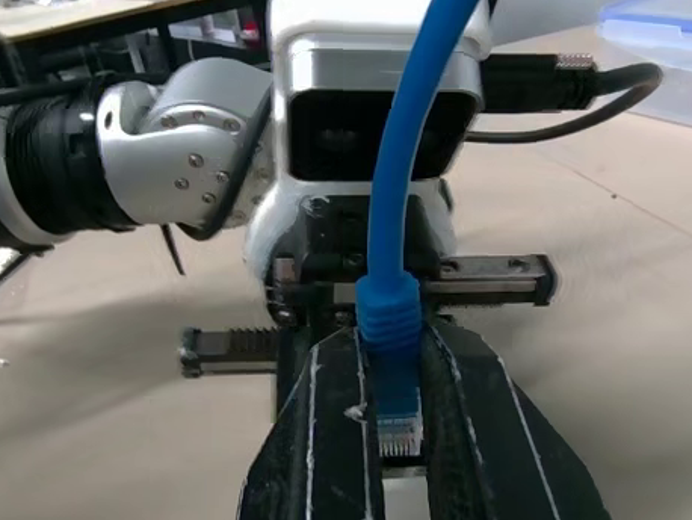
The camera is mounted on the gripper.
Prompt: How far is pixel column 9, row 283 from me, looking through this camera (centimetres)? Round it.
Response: approx. 35 centimeters

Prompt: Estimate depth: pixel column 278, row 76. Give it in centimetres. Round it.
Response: approx. 14 centimeters

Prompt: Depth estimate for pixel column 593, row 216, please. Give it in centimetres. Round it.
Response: approx. 33 centimeters

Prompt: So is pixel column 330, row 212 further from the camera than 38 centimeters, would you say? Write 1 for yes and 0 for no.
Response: 0

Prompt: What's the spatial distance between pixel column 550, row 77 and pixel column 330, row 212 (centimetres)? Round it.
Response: approx. 7 centimeters

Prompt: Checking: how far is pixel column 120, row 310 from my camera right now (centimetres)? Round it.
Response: approx. 31 centimeters

